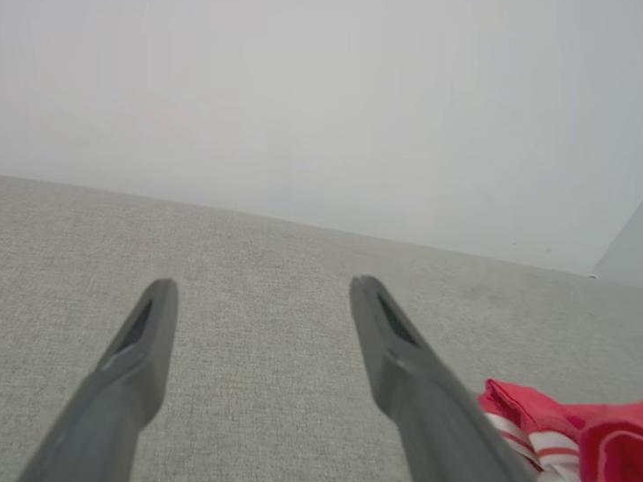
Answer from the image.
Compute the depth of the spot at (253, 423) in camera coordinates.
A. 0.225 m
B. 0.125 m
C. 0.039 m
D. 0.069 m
A.
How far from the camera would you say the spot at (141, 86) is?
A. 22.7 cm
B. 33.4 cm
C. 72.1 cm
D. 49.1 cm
D.
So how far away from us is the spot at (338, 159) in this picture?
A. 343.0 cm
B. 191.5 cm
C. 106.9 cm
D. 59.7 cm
D.
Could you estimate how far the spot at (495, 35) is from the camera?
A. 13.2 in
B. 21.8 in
B.
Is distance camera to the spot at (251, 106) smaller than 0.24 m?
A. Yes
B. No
B.
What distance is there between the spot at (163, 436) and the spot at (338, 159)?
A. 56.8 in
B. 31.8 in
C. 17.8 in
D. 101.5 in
C.
